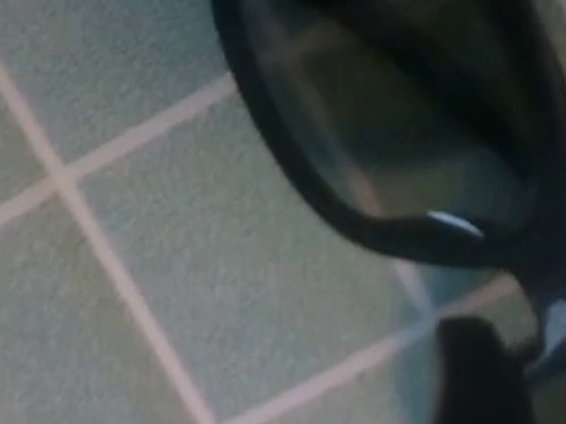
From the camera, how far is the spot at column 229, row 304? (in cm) Somewhere near 20.6 cm.
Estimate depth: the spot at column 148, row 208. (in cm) Roughly 20.3 cm from the viewpoint.
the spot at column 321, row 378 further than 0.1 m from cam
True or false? true
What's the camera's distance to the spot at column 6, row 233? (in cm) Close to 20.5 cm.
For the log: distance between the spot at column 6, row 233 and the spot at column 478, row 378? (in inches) Estimated: 5.0 in.
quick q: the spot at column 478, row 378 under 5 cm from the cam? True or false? false
